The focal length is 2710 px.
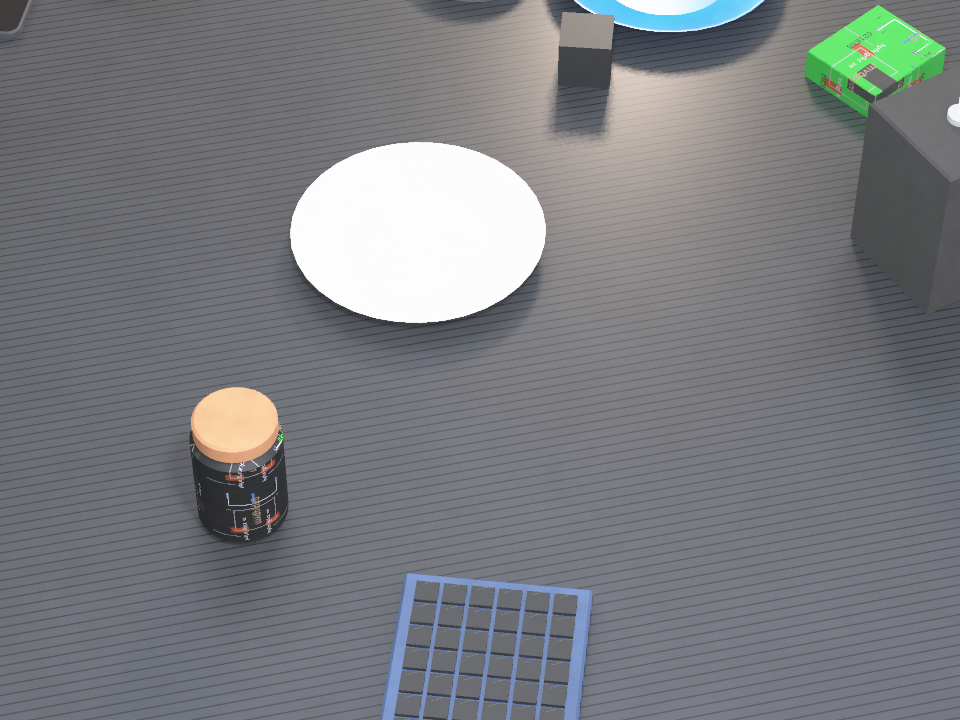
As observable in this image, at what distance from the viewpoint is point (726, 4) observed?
7.481 feet

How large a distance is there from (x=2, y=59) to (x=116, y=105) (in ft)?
0.376

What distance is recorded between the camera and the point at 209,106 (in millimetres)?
2209

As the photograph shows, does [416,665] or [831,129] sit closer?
[416,665]

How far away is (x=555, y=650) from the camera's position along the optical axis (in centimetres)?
182.0

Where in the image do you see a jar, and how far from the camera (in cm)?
[238, 465], 184.0 cm

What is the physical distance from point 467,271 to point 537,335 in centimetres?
8.2

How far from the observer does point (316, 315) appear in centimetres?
205.2

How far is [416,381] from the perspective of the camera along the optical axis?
78.99 inches

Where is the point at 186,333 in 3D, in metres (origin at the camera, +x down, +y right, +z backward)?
(-0.020, -0.221, -2.039)

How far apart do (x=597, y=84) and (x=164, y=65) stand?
1.175ft

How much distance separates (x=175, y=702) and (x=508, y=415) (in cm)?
33.9

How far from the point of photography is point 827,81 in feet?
7.262

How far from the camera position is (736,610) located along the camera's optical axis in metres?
1.864

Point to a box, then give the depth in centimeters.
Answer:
(873, 59), 220.6 centimeters

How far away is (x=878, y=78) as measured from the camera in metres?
2.190

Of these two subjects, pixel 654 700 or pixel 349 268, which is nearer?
pixel 654 700

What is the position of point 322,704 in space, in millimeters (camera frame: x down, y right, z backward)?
(230, -105, -1811)

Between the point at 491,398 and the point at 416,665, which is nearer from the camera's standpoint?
the point at 416,665
